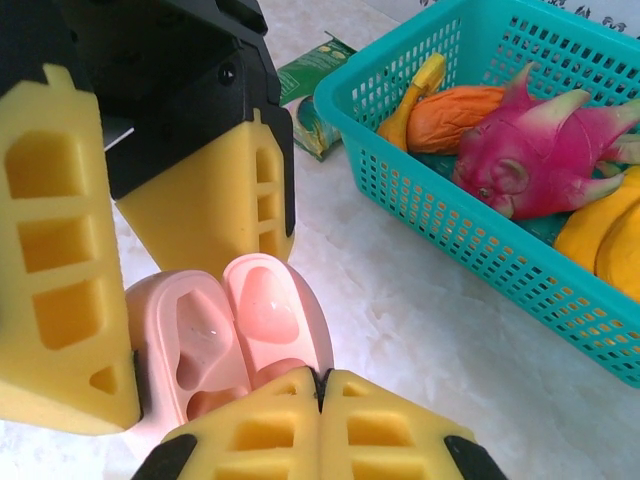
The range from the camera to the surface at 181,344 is 8 cm.
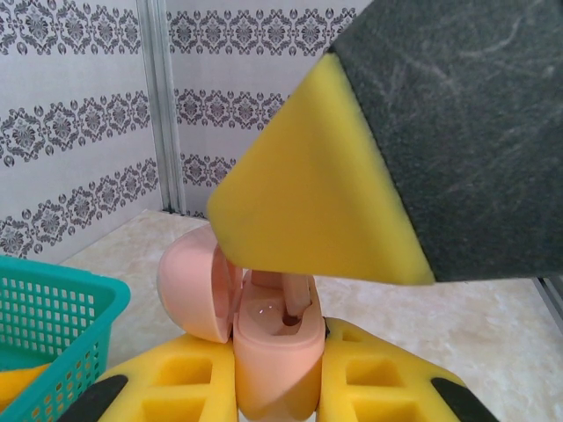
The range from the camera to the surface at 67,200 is 54 cm.
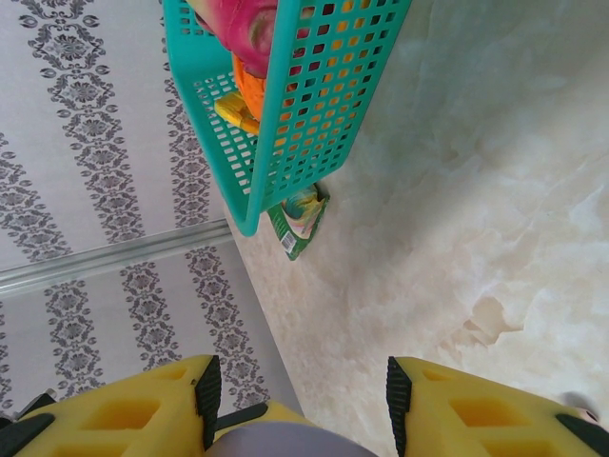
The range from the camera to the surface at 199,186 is 71 cm.
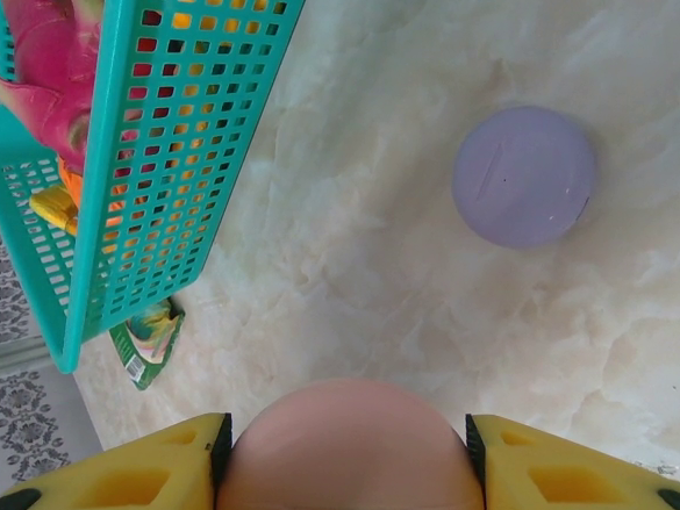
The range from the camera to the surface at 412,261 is 22 cm.
